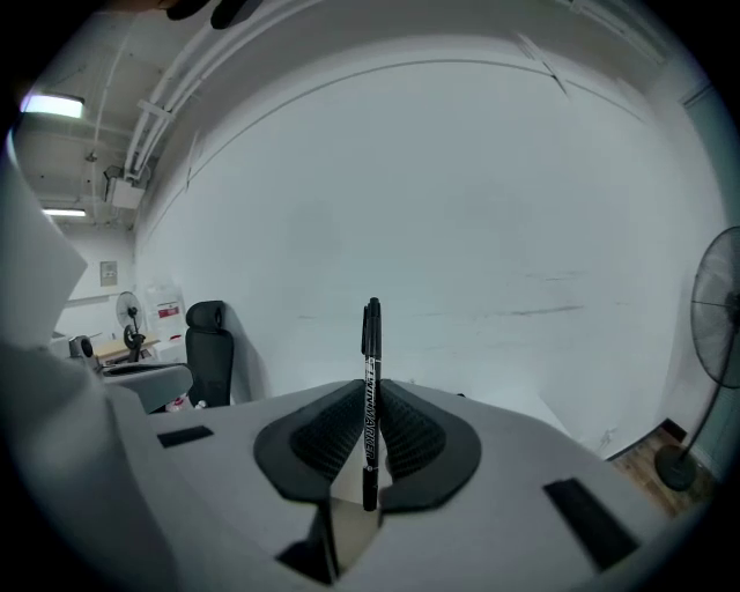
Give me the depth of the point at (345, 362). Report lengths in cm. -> Roughly 62.6 cm from the viewpoint.
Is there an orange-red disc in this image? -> Nope.
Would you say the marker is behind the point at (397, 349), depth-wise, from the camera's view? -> Nope.
